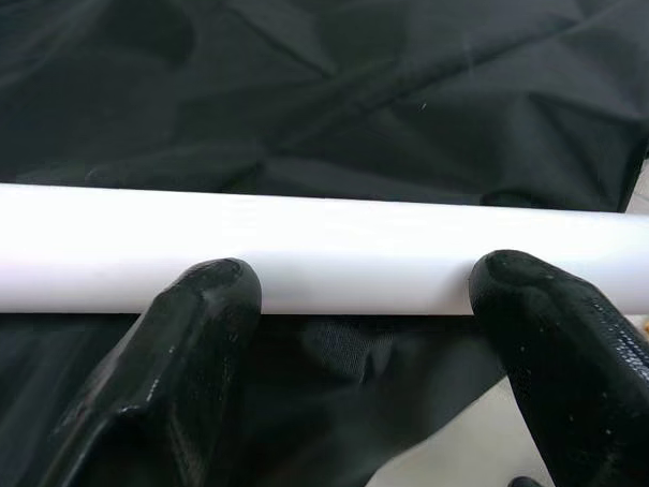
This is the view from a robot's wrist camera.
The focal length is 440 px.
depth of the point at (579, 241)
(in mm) roughly 111 millimeters
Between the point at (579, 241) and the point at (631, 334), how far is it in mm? roughly 50 millimeters
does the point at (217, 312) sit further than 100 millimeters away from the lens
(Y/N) N
